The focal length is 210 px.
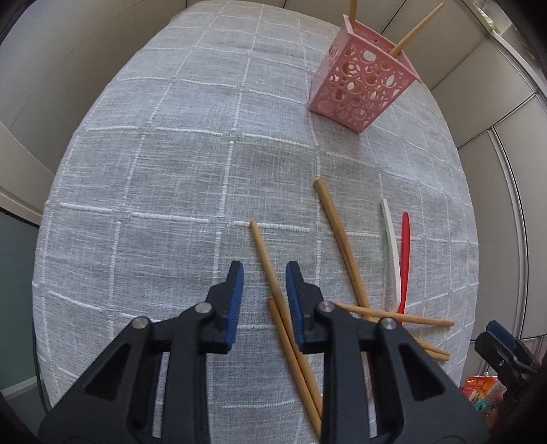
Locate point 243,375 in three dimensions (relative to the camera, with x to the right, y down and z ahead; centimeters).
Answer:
(-1.4, 10.3, 10.8)

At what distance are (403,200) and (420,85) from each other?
0.39 metres

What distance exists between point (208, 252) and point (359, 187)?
132 mm

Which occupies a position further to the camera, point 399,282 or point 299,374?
point 399,282

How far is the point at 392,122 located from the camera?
0.22 m

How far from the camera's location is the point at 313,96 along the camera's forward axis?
0.563 ft

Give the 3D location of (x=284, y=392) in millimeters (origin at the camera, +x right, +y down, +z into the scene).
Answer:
(14, 124, 110)

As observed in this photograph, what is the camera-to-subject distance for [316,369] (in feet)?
0.40

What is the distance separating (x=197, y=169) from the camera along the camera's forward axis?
0.445ft

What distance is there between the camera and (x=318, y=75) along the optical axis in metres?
0.17

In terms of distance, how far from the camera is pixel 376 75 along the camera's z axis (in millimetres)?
124

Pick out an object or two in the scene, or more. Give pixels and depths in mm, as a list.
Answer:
- grey checked cloth (170, 171): 130 mm
- pink perforated holder (359, 82): 136 mm
- white spoon (393, 246): 157 mm

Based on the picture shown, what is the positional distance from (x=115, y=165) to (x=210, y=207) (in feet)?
0.26

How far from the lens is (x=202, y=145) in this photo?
0.462 ft

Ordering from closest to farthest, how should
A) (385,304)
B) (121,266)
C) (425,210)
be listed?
1. (121,266)
2. (385,304)
3. (425,210)

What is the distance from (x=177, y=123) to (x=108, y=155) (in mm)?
59

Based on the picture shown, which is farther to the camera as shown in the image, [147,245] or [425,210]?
[425,210]

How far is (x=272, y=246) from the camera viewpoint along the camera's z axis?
0.445 feet
